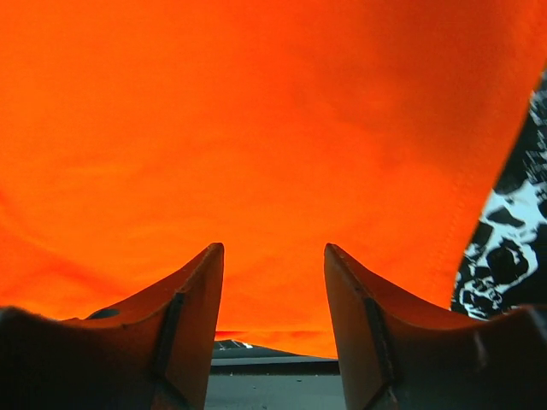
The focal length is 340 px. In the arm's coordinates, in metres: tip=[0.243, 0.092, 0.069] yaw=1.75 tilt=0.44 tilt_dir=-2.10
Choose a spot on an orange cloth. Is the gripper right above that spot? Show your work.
Orange cloth: pixel (274, 130)
Spot straight below the gripper: (309, 185)
Offset right in the image ~ -0.021 m
Offset up in the image ~ 0.032 m
Image right, in the arm's axes = (cos(yaw), sin(yaw)) = (cos(1.75), sin(1.75)) = (-0.178, 0.984)
Image up, in the arm's axes = (-sin(yaw), cos(yaw)) = (-0.984, -0.178)
Move = offset right * image right + offset up * image up = -0.021 * (-0.178, 0.984) + 0.032 * (-0.984, -0.178) = (-0.028, -0.026) m
Target = tip + move = (0.243, 0.092) + (-0.028, -0.026) = (0.215, 0.066) m
Distance to move = sqrt((-0.028)**2 + (-0.026)**2) = 0.038 m
Lined up (within 0.02 m)? 0.038 >= 0.02, so no
